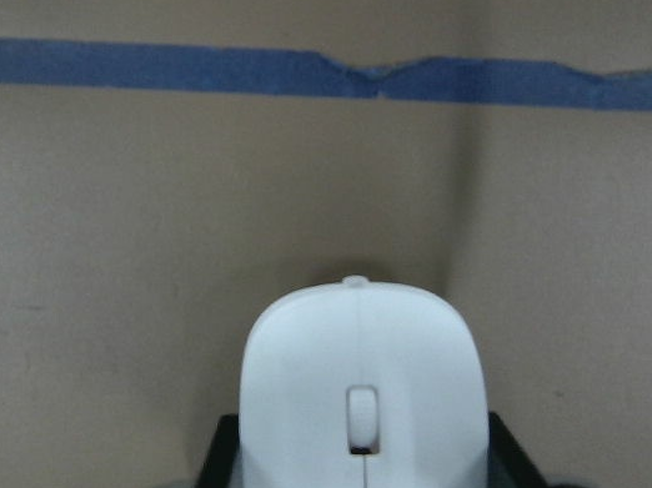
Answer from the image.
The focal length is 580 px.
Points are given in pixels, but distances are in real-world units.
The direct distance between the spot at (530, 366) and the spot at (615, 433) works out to 0.03 meters.
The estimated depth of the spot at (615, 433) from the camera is 0.16 meters.
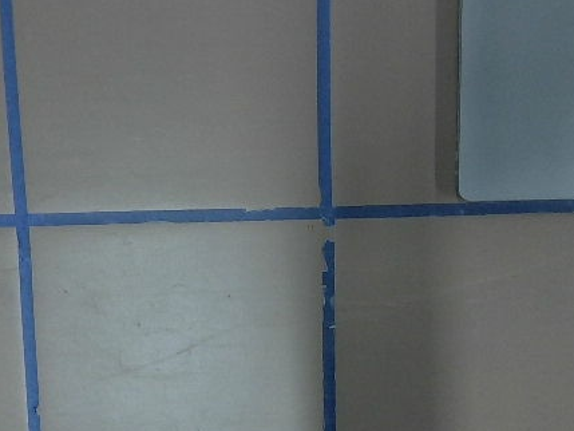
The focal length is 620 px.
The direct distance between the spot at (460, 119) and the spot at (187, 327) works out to 0.26 meters.
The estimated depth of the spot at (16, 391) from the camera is 0.48 meters.
